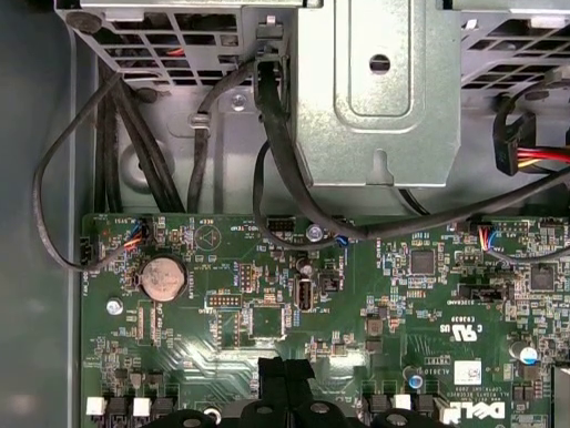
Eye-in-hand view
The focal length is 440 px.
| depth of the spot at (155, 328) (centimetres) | 20.5 |
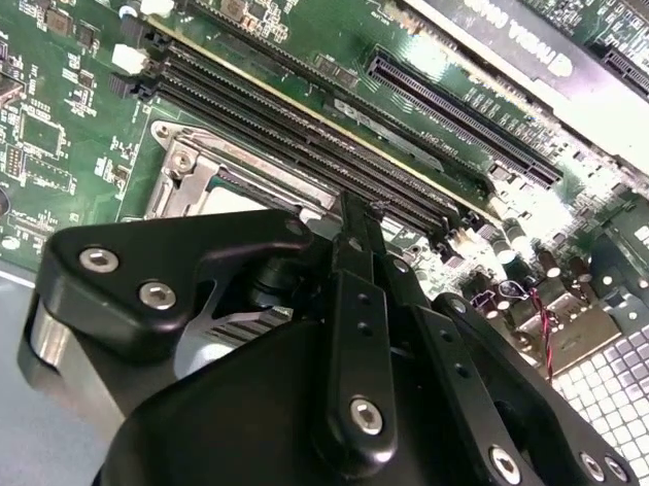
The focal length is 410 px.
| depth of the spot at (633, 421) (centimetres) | 16.1 |
